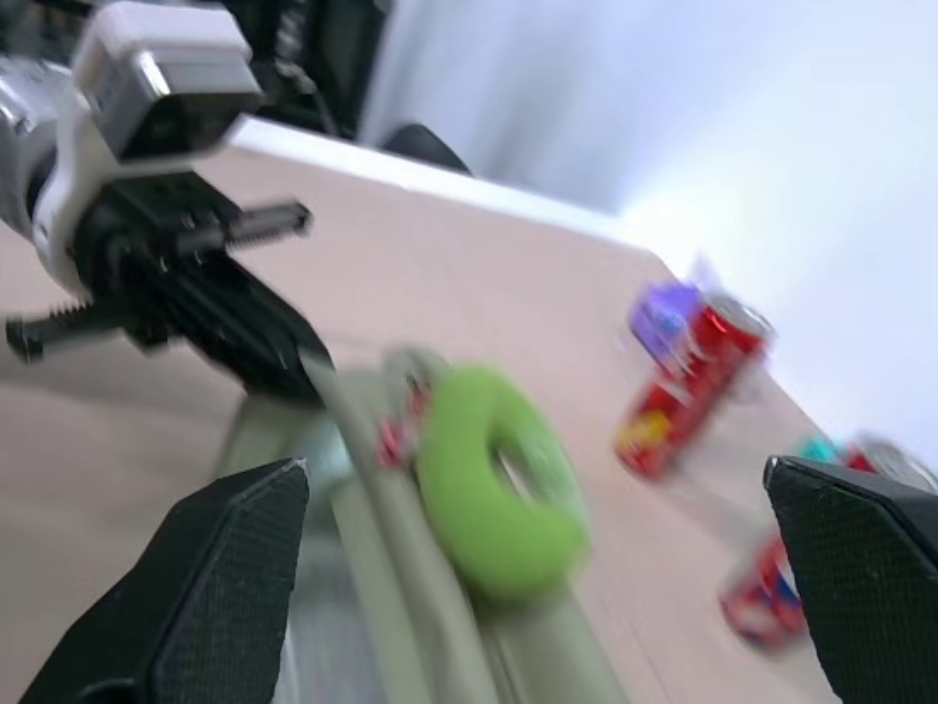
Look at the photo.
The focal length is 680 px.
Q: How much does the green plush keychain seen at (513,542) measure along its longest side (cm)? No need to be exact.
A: It's 7 cm long.
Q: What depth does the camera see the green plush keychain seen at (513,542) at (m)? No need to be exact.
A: Close to 0.18 m.
